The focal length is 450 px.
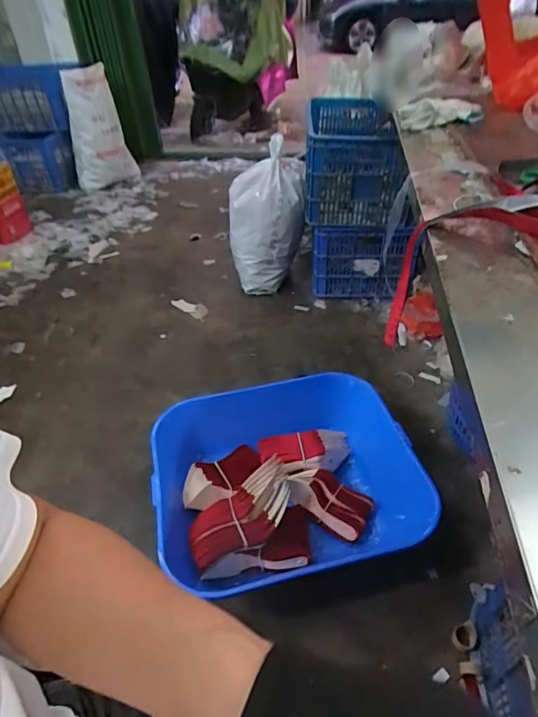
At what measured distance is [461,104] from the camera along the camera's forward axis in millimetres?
1120

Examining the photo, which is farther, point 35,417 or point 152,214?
point 152,214

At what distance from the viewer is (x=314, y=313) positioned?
1.78m

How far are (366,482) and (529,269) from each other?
2.426ft

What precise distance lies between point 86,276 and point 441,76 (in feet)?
5.43

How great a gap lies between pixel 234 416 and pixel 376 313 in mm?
812

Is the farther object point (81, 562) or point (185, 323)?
point (185, 323)

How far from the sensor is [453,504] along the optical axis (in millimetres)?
1085

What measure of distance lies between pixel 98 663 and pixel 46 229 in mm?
2695

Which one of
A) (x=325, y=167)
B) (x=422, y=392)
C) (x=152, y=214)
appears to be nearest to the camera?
(x=422, y=392)

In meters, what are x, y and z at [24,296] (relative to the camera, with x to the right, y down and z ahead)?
(-1.063, -0.271, 1.952)

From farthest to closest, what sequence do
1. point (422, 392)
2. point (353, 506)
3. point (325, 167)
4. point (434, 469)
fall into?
point (325, 167)
point (422, 392)
point (434, 469)
point (353, 506)

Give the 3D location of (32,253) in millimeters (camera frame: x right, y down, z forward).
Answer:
(-1165, -516, 2211)

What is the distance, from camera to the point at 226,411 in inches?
48.04

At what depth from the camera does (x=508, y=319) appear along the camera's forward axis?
1.780ft

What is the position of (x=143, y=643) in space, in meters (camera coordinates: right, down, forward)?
(-0.064, 0.145, 0.229)

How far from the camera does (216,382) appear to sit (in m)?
1.46

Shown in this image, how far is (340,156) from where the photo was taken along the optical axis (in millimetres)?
1483

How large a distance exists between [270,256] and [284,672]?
170.8 cm

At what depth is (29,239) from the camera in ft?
7.67

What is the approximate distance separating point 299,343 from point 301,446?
0.56m

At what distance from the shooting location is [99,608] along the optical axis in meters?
0.25

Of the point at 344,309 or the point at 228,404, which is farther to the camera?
the point at 344,309
